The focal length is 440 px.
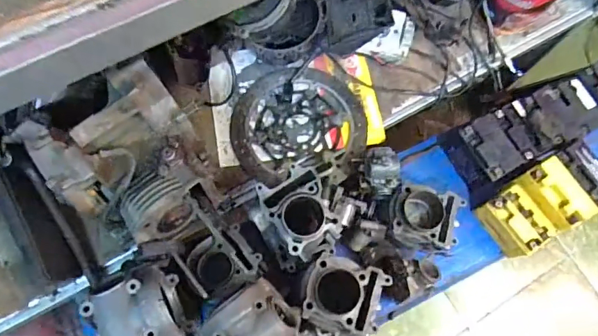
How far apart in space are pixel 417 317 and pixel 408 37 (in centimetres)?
79.2

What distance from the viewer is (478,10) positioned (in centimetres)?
88.4

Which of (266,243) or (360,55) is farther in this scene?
(360,55)

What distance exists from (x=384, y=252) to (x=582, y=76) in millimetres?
515

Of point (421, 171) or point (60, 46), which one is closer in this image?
point (60, 46)

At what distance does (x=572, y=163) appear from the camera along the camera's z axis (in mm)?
761

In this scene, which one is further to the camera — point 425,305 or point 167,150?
point 425,305

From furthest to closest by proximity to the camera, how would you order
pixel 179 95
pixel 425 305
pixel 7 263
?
1. pixel 425 305
2. pixel 179 95
3. pixel 7 263

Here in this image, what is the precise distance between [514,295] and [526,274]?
0.068 metres

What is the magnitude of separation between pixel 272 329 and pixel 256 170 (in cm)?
29.8

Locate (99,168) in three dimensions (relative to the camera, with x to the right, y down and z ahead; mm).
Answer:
(-260, 0, 571)

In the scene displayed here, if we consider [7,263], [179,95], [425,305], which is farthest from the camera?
[425,305]

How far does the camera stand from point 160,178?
0.582 metres

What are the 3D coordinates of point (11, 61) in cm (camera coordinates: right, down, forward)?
(-14.7, -5.5, 22.4)

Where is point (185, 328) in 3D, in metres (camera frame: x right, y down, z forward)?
(-0.166, 0.234, 0.641)

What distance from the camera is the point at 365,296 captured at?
2.104ft

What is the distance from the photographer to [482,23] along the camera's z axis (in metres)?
0.889

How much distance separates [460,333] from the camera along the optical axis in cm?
123.9

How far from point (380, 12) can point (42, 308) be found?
0.757 metres

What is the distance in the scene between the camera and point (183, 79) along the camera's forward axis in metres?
0.785

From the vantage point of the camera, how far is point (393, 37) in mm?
831

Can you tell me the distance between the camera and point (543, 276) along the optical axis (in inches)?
49.84

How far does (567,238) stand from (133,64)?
4.295 ft
